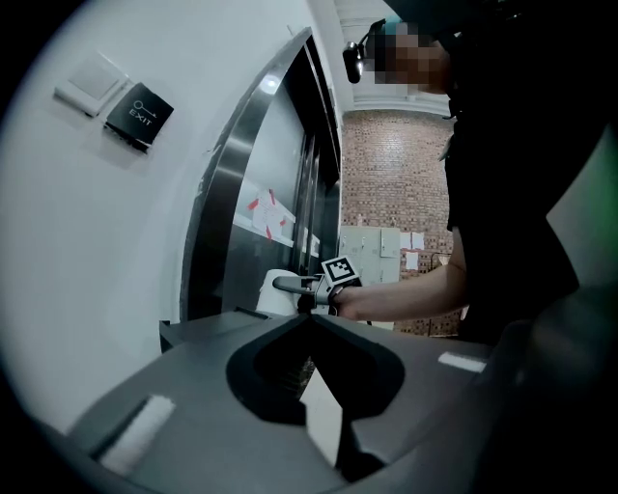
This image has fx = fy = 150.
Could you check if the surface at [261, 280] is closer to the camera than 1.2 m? Yes.
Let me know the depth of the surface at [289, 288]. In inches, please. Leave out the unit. 10.8
